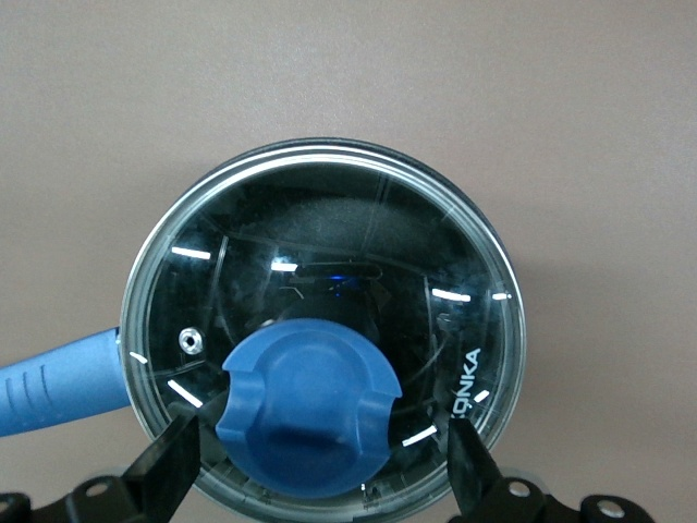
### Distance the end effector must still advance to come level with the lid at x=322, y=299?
approximately 1.0 cm

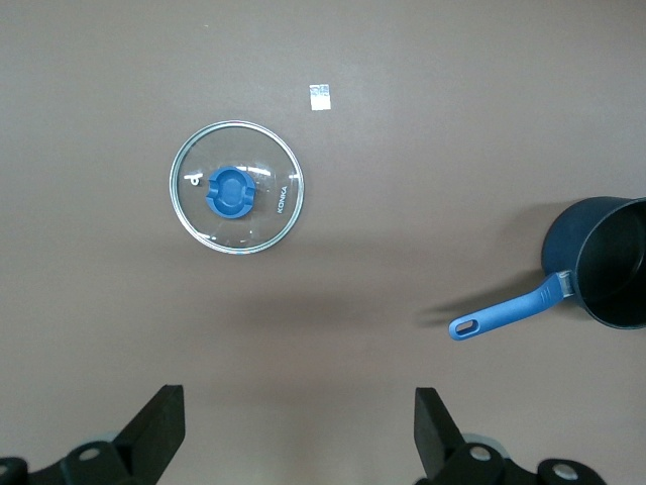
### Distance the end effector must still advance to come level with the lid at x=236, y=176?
approximately 31.1 cm

